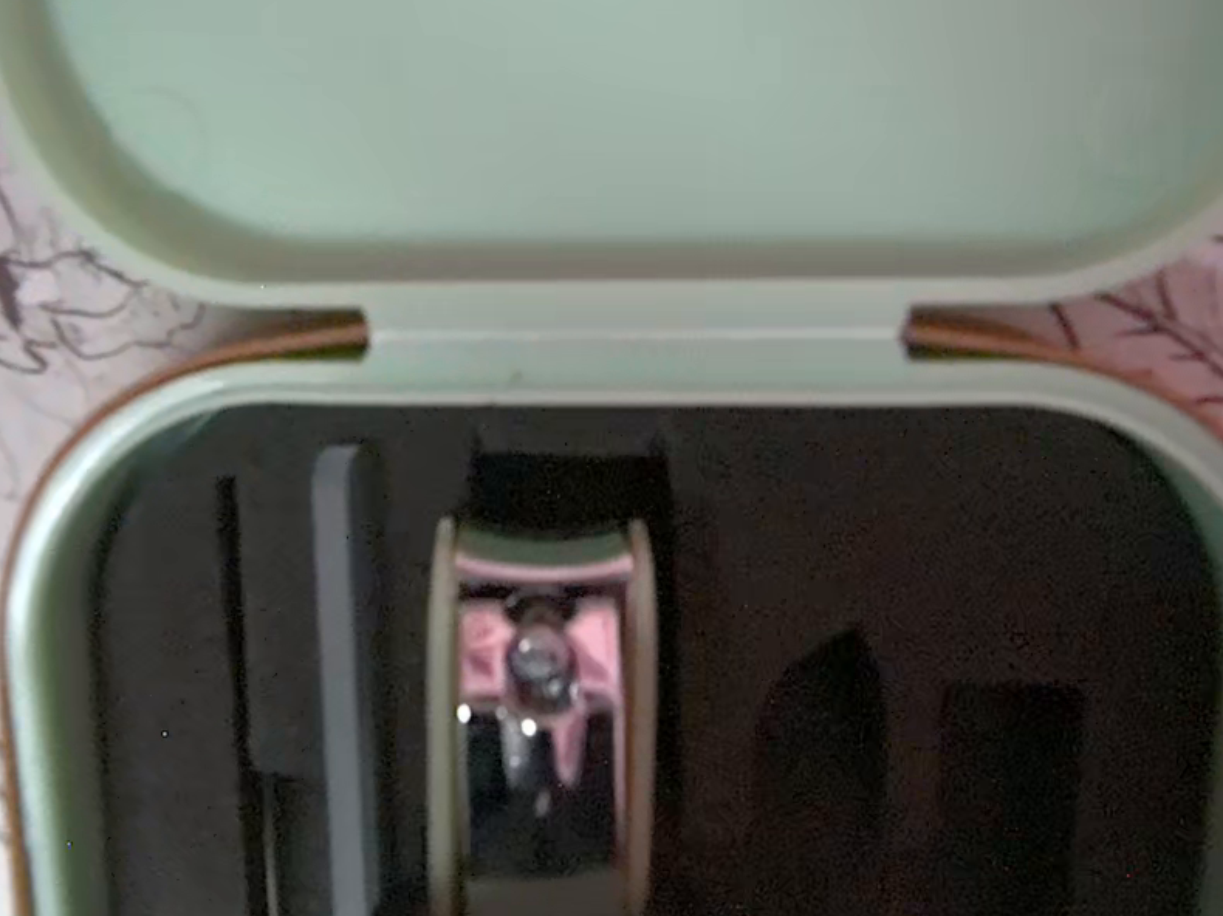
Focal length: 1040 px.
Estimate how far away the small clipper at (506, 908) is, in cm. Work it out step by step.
True size ≈ 1.7 cm
Edge pixels: (432, 908), (641, 910)
Size in pixels = √((641 - 432)² + (910 - 908)²) = 209 px
Depth = focal length · true size / size in pixels = 1040 · 1.7 / 209 = 8.5 cm
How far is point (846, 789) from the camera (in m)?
0.10
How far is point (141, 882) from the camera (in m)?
0.10
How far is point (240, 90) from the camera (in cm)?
9.4
